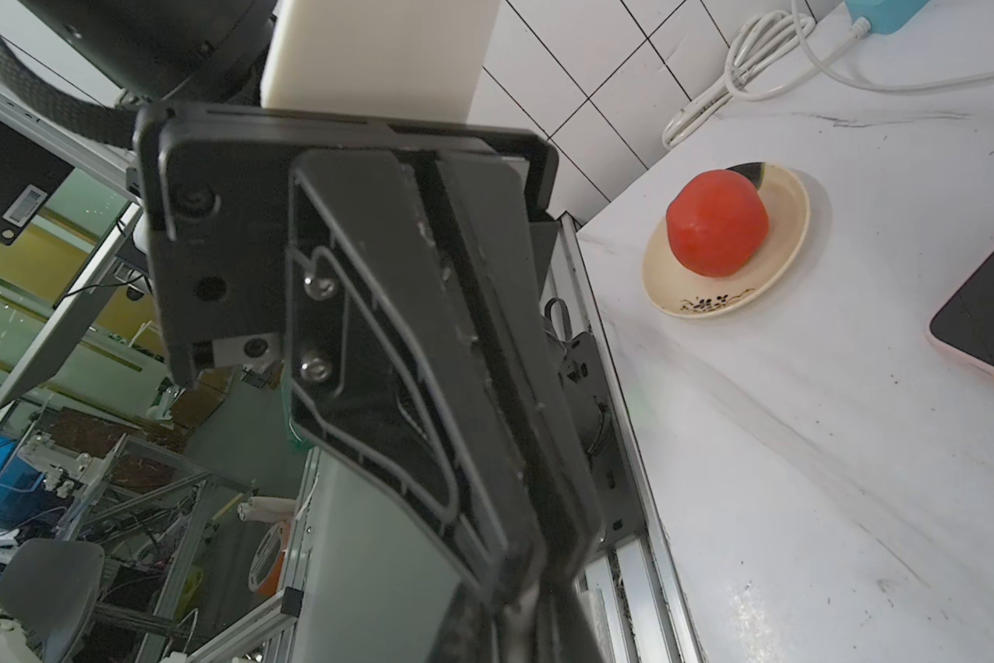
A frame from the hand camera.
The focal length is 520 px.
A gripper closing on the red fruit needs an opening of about 7.3 centimetres.
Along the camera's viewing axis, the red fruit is 41.0 centimetres out.
